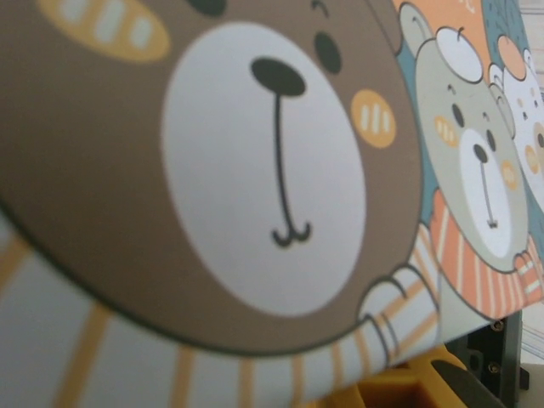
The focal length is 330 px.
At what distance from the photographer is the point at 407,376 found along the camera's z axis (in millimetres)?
58

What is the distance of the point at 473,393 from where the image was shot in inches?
2.11

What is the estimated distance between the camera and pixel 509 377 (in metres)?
0.123

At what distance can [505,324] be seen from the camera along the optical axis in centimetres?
12.7

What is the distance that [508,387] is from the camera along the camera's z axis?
0.400 feet
